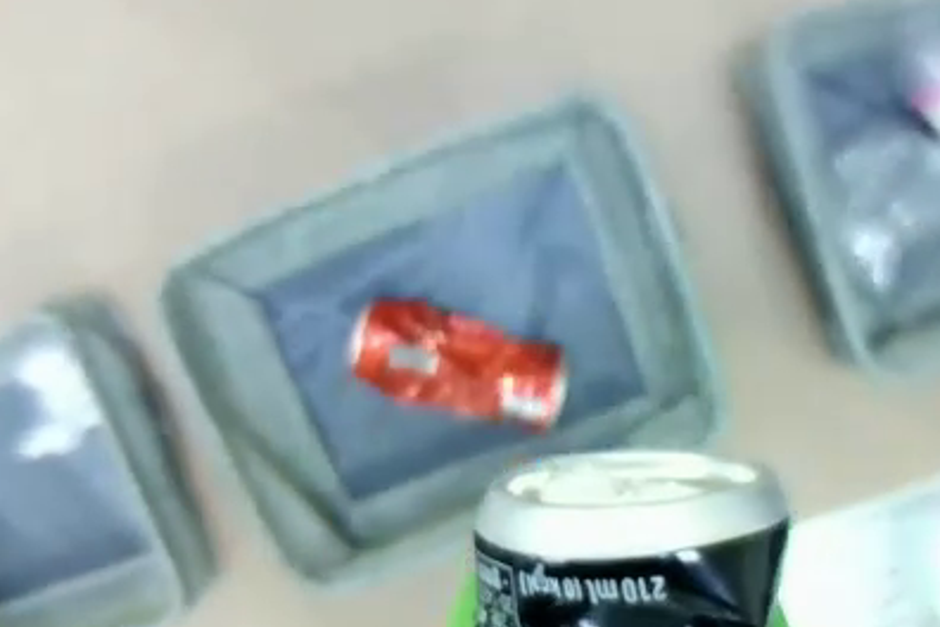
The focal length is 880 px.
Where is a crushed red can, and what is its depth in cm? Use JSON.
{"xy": [428, 355], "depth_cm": 50.4}
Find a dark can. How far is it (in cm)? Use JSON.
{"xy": [630, 566], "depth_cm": 11.3}
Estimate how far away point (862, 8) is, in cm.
44.1
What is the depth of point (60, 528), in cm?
56.9
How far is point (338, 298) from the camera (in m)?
0.534
